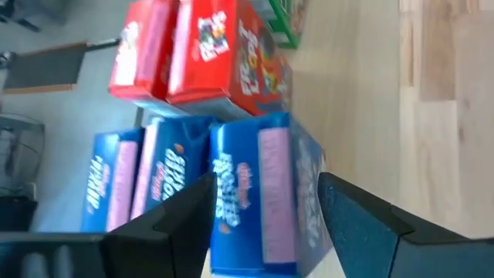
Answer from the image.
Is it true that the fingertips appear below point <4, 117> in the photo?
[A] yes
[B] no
A
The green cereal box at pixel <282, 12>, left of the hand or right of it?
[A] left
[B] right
B
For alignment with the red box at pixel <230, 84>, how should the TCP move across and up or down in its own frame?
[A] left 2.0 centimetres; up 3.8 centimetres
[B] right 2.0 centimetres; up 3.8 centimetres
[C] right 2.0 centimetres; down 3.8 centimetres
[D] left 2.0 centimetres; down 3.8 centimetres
A
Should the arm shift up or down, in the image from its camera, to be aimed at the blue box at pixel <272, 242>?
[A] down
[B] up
A
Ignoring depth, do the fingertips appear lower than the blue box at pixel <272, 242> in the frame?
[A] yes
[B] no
B
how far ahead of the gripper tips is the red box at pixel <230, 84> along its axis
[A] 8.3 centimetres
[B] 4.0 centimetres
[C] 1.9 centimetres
B
